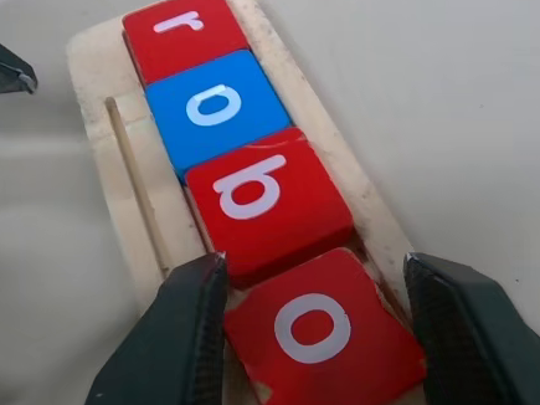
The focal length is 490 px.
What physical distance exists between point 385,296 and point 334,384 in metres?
0.023

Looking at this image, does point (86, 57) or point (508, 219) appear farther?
point (86, 57)

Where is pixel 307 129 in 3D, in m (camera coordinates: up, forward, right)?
(0.018, 0.121, 0.009)

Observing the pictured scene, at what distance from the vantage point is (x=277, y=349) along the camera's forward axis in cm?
8.9

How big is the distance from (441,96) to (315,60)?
36 mm

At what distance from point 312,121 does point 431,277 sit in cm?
5.0

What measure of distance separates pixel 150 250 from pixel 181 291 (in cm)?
2.8

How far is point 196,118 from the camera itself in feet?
0.404

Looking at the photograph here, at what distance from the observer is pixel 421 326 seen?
0.300ft

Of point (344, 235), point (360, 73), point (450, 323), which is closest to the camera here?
point (450, 323)

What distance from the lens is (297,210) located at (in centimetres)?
10.6

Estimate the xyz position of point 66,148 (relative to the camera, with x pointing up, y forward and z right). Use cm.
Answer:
(1.5, 13.6, -5.6)

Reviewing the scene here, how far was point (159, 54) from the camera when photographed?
137 millimetres

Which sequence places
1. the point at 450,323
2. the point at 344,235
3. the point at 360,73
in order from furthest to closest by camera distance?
the point at 360,73, the point at 344,235, the point at 450,323

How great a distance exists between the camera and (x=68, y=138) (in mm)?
138

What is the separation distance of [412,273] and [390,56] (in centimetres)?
6.9

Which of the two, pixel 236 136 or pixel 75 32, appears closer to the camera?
pixel 236 136

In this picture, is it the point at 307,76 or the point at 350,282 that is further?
the point at 307,76

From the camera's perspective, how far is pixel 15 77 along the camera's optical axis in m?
0.108

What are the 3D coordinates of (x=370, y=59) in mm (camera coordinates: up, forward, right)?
(40, 138, 28)

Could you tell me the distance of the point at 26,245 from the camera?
12.1cm

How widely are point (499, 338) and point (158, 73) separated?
10.5cm

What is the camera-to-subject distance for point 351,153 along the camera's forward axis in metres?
0.118
